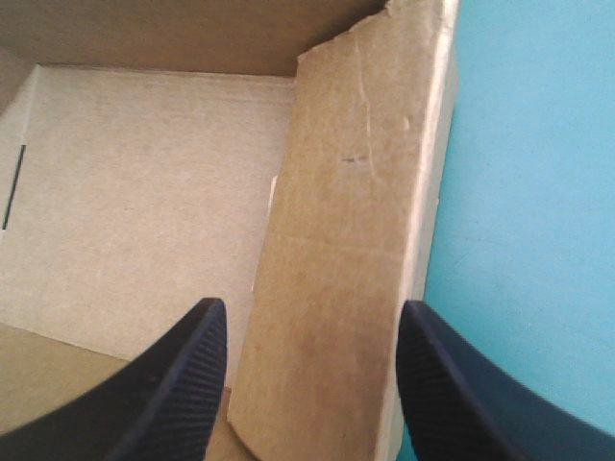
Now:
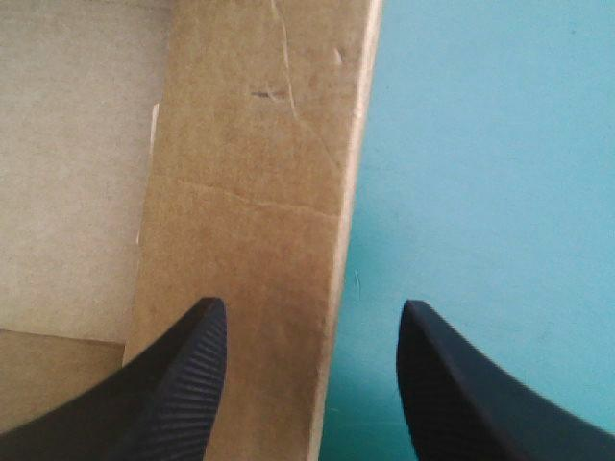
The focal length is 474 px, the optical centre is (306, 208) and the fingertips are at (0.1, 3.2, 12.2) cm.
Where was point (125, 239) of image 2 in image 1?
[243, 293]
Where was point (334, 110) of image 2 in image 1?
[402, 167]
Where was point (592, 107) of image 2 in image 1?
out of view
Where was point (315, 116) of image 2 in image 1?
[388, 173]
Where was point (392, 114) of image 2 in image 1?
[491, 188]
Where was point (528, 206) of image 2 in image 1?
out of view
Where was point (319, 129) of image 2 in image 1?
[390, 183]
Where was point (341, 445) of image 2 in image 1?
out of view
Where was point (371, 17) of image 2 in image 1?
[433, 89]
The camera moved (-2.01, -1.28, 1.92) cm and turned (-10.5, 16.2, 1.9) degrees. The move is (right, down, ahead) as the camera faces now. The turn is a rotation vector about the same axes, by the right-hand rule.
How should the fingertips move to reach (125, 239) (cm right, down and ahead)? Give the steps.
In image 1: (243, 293)
Lens distortion: small
Corrected for the turn = (243, 293) rotated by (10.5, -16.2, -1.9) degrees = (101, 212)
Parallax in y = 212 - 239 = -27 px
Pixels from centre = 212 - 208 = 4 px
Depth = (focal length * move down - pixels from centre * move ahead) / parallax = (474 * (-1.28) - 4 * 1.92) / (-27) = (-606.72 - 7.68) / (-27) = -614.4 / (-27) = 22.8 cm
Right of the camera = (x - centre x) * depth / focal length = (125 - 306) * 22.8 / 474 = -8.7 cm
Down from the camera = (y - centre y) * depth / focal length = (239 - 208) * 22.8 / 474 = 1.5 cm
From the fingertips = (right, down, depth) - fingertips = (-8.7, 1.5, 22.8) - (0.1, 3.2, 12.2) = (-8.8, -1.7, 10.6) cm
Would the fingertips close on that exact spot? no
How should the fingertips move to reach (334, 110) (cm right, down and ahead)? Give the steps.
In image 1: (402, 167)
Lens distortion: small
Corrected for the turn = (402, 167) rotated by (10.5, -16.2, -1.9) degrees = (264, 77)
Parallax in x = 264 - 334 = -70 px
Pixels from centre = 264 - 306 = -42 px
Depth = (focal length * move right - pixels from centre * move ahead) / parallax = (474 * (-2.01) - (-42) * 1.92) / (-70) = (-952.74 - (-80.64)) / (-70) = -872.1 / (-70) = 12.5 cm
Right of the camera = (x - centre x) * depth / focal length = (334 - 306) * 12.5 / 474 = 0.7 cm
Down from the camera = (y - centre y) * depth / focal length = (110 - 208) * 12.5 / 474 = -2.6 cm
From the fingertips = (right, down, depth) - fingertips = (0.7, -2.6, 12.5) - (0.1, 3.2, 12.2) = (0.6, -5.8, 0.3) cm
Would the fingertips close on that exact spot? no
